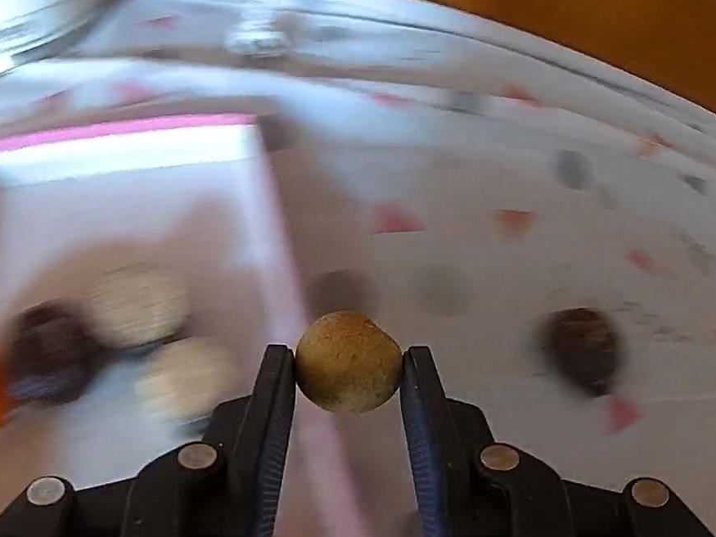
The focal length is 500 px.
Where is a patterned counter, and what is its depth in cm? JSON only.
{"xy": [677, 232], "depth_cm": 34.1}
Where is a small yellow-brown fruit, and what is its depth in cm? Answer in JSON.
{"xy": [347, 363], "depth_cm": 10.8}
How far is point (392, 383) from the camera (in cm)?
11.1
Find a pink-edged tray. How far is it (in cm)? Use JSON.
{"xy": [277, 232], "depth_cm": 22.1}
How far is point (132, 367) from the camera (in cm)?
19.5
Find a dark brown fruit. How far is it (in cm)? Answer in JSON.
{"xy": [584, 346], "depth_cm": 22.8}
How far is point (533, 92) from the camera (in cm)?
39.3
